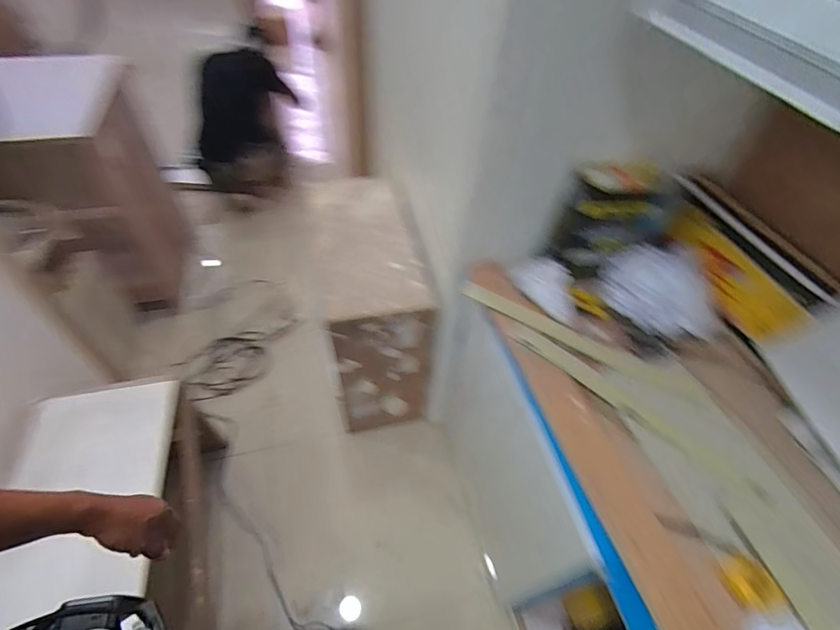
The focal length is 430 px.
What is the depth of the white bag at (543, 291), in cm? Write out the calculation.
Edges: (513, 268), (576, 319)
True size ≈ 17.8 cm
Apparent size = sqrt((576 - 513)^2 + (319 - 268)^2) = 81 px
Depth = focal length * true size / apparent size = 430 * 17.8 / 81 = 94.5 cm
